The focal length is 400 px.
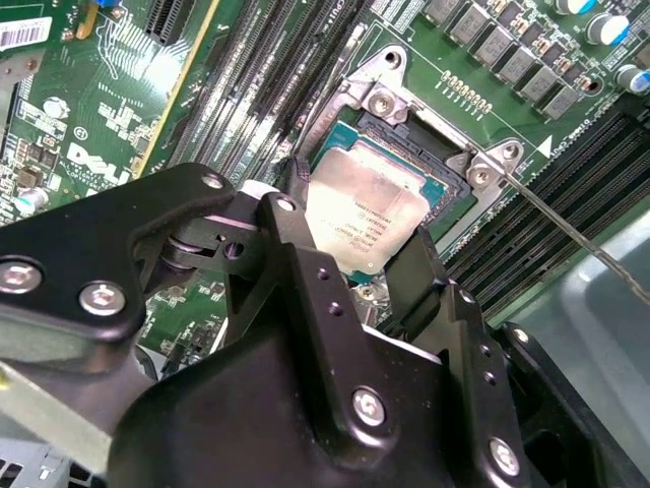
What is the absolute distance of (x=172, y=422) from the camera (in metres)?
0.054

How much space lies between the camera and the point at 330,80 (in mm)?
139

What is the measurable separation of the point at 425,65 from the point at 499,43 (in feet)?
0.077

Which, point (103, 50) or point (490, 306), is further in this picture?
point (490, 306)

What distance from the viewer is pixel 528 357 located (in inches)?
4.36

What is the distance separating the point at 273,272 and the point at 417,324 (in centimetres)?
5.8

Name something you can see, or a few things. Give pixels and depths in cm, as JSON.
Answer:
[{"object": "cpu", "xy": [369, 216], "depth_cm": 15.1}, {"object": "socket", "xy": [413, 151], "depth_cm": 14.9}]

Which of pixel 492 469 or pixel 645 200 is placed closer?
pixel 492 469

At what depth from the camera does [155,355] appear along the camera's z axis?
22.0 cm

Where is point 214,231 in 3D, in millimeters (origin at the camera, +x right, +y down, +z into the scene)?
(-28, -2, 105)

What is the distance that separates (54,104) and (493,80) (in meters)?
0.158

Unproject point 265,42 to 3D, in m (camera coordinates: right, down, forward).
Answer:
(-0.019, -0.066, 0.133)

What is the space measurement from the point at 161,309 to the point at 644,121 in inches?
8.42

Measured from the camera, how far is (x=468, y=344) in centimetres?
9.6

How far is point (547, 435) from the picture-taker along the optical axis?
96 mm

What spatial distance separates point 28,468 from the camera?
0.675ft

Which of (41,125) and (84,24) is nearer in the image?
(84,24)

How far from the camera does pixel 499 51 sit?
12.5cm
